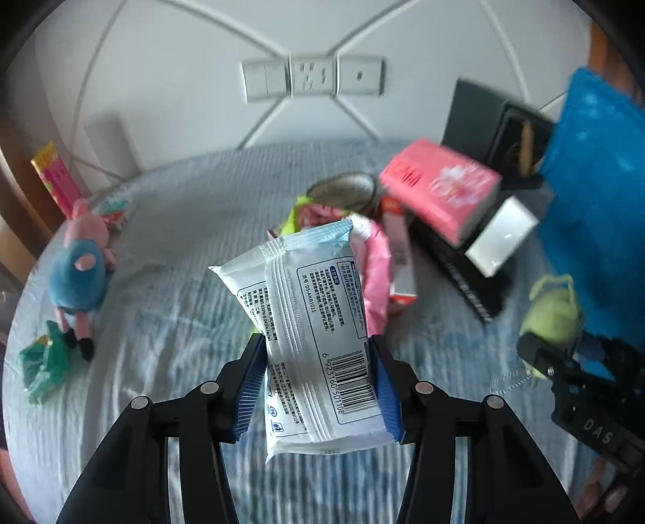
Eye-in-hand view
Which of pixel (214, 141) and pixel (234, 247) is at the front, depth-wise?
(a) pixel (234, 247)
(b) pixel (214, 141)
a

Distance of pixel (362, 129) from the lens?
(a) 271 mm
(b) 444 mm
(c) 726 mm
b

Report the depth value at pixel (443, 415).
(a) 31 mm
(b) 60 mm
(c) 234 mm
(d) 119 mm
b

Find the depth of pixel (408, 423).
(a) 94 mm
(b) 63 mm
b

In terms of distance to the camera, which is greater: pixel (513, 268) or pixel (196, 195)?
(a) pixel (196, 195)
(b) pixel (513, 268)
a

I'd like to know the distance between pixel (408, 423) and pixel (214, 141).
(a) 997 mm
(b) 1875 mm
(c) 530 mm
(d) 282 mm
c

